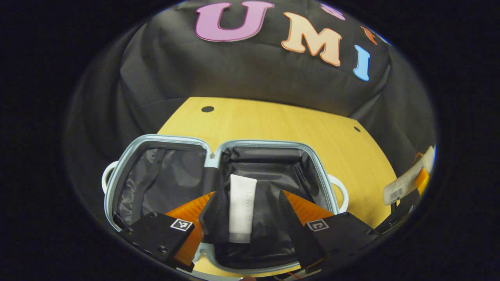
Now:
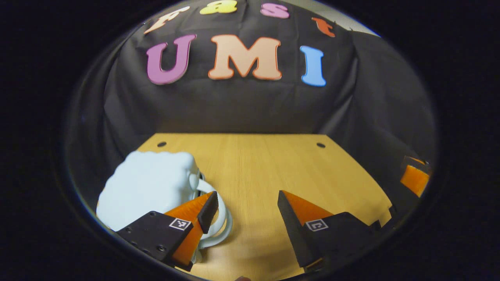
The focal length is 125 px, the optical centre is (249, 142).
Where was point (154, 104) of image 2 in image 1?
[201, 63]
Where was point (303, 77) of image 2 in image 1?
[355, 70]
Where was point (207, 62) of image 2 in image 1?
[279, 32]
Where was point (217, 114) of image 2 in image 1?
[278, 83]
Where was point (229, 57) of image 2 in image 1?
[303, 34]
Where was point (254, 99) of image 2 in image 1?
[314, 77]
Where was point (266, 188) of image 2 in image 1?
[337, 160]
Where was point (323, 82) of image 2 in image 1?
[367, 78]
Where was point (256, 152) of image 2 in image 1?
[317, 127]
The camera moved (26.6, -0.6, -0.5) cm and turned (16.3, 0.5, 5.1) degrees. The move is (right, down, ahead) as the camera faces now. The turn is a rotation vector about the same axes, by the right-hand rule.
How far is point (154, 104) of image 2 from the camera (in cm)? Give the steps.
Same point in image 1: (201, 63)
Lens distortion: too large to triangulate
Depth by eye ≈ 49.7 cm
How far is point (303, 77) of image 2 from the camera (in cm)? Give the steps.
Same point in image 1: (355, 70)
Lens distortion: too large to triangulate
Depth by eye ≈ 51.8 cm
